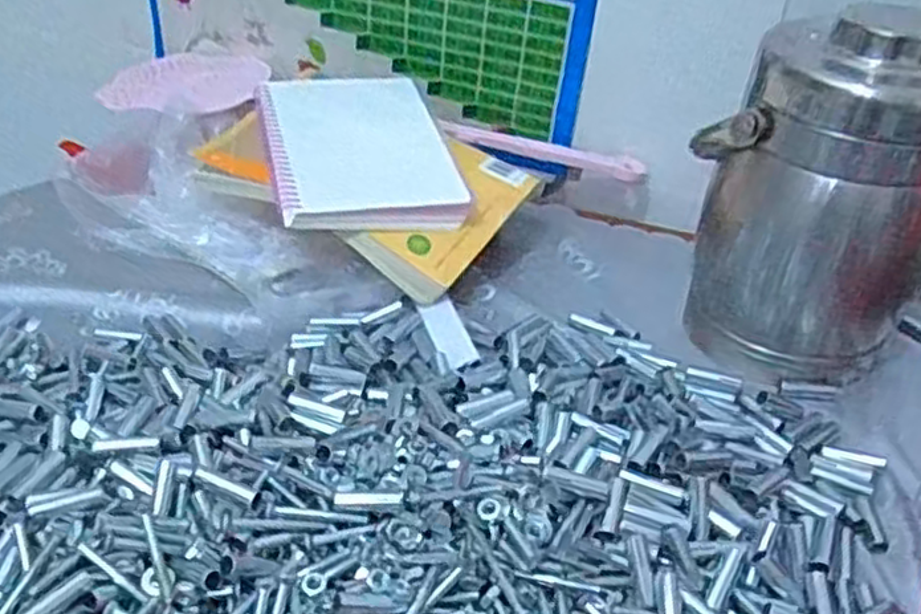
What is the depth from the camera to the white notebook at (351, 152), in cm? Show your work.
Edge pixels: (267, 155), (452, 157)
Real size parallel to the image plane ≈ 15.9 cm
Size in pixels = √((452 - 267)² + (157 - 155)²) = 185 px
Focal length ≈ 840 px
Distance = focal length · real size / size in pixels = 840 · 15.9 / 185 = 72.2 cm
